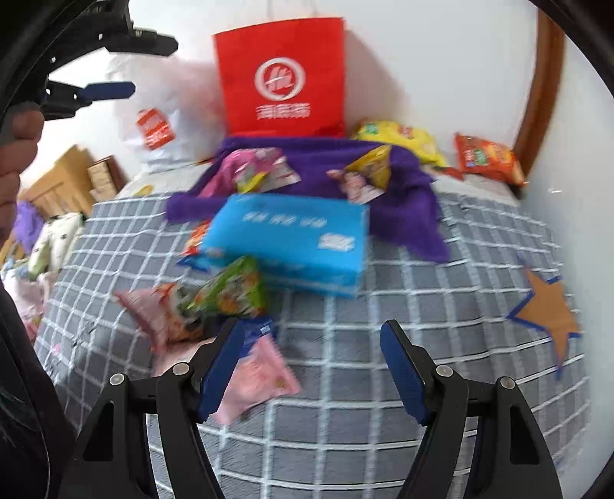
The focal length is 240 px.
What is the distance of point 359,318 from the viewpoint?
0.721 ft

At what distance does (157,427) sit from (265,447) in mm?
109

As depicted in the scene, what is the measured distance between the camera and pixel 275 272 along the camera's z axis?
21.6cm

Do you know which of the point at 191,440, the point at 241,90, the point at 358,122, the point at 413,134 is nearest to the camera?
the point at 191,440

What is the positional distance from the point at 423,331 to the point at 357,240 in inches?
4.39

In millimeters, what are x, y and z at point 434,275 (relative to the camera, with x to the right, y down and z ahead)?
(140, 16, 243)

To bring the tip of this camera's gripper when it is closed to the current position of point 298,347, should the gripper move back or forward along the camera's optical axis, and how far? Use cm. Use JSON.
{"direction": "forward", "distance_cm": 7.5}

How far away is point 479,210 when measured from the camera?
1.020 ft

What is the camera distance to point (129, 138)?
1.205 feet

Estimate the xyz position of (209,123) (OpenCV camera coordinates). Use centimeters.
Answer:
(-20.9, -28.2, 39.2)

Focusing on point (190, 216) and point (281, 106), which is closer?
point (190, 216)

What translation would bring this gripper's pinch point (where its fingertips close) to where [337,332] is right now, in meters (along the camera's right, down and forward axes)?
(0.023, 0.030, 0.083)

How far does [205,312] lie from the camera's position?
189 millimetres

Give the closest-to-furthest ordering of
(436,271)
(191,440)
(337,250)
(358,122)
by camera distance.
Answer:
(191,440) < (337,250) < (436,271) < (358,122)

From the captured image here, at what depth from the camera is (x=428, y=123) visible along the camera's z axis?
430mm

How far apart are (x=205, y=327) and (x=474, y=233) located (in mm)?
358

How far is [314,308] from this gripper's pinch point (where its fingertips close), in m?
0.100

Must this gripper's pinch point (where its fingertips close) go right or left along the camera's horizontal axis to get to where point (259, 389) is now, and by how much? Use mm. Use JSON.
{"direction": "left", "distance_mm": 41}

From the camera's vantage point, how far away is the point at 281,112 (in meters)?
0.372

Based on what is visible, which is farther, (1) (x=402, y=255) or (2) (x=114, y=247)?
(2) (x=114, y=247)

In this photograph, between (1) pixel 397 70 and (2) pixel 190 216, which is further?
(1) pixel 397 70

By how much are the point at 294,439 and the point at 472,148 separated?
58.7 centimetres

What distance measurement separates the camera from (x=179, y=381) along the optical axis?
62mm

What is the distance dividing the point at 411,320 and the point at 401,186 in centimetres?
19.8

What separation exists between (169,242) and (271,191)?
17.0 centimetres

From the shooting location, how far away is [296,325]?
0.218m

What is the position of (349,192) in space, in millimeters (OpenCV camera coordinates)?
(49, -90, 301)
